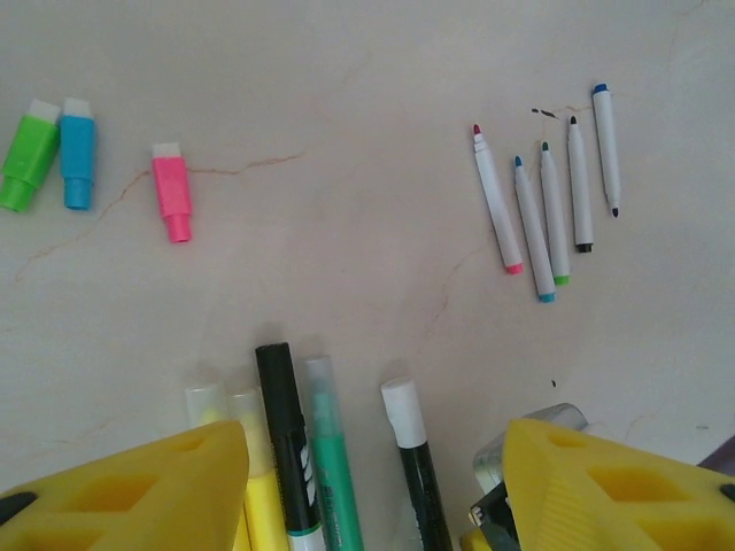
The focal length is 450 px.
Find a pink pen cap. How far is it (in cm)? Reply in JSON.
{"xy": [169, 165], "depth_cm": 18.6}
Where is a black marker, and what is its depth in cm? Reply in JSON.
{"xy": [296, 482], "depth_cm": 19.3}
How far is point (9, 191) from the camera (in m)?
0.16
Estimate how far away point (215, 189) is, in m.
0.20
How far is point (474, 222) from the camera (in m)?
0.26
